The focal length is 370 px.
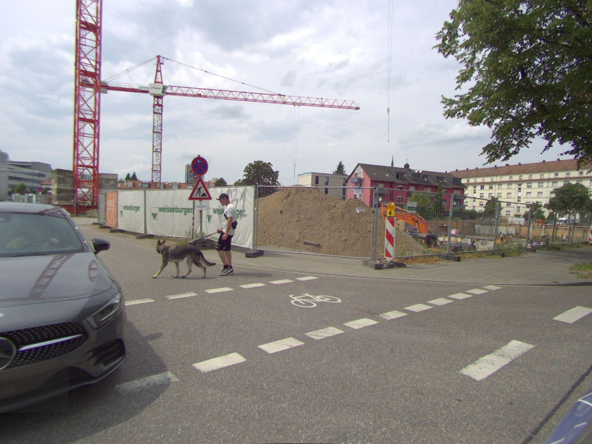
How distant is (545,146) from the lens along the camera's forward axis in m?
14.5

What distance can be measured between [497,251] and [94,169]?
1492 inches

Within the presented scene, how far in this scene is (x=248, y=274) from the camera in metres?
7.80

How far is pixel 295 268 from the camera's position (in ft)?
28.6

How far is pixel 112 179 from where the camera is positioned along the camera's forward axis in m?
37.6

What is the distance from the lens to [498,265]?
412 inches

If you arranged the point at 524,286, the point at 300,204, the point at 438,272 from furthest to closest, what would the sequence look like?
the point at 300,204
the point at 438,272
the point at 524,286

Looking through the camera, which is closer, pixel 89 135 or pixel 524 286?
pixel 524 286

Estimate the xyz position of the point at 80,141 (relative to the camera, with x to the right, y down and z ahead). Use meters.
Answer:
(-22.18, -7.98, 37.65)

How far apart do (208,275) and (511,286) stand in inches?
248

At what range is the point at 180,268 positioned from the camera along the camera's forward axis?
27.2 ft

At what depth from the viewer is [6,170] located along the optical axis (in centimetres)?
6949

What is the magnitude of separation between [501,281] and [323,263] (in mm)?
4060

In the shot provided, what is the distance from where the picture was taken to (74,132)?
3723cm

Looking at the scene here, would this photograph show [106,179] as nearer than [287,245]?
No

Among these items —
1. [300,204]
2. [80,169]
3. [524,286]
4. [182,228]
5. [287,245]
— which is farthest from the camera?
[80,169]

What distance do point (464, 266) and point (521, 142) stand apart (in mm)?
9333

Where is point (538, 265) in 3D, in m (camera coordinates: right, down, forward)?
(7.11, 1.22, 10.82)

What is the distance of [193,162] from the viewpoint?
38.3 feet

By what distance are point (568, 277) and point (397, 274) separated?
13.9 ft

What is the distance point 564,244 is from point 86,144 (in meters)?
39.9

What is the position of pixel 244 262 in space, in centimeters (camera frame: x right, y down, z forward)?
(-133, 99, 948)
